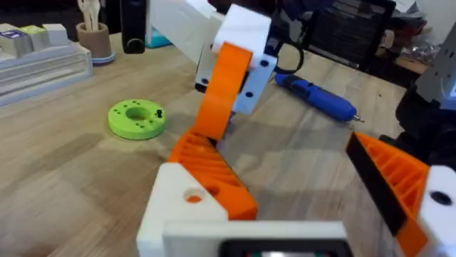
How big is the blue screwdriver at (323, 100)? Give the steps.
Physical span ≈ 22.9 cm
Edges: (275, 76), (363, 121)
Span in the image = √((363 - 275)² + (121 - 76)²) = 99 px
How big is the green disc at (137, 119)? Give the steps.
Physical span ≈ 8.3 cm
Edges: (108, 119), (164, 119)
Span in the image = 164 - 108 = 56 px
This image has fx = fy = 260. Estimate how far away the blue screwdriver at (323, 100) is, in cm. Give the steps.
Distance from the camera = focal length · physical span / span in the image = 260 · 22.9 / 99 = 60.1 cm
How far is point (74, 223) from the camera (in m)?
0.278
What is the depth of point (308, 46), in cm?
187.1
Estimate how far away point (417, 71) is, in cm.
161.0
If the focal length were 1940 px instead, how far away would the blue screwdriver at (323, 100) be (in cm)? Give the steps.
Distance from the camera = focal length · physical span / span in the image = 1940 · 22.9 / 99 = 448.7 cm
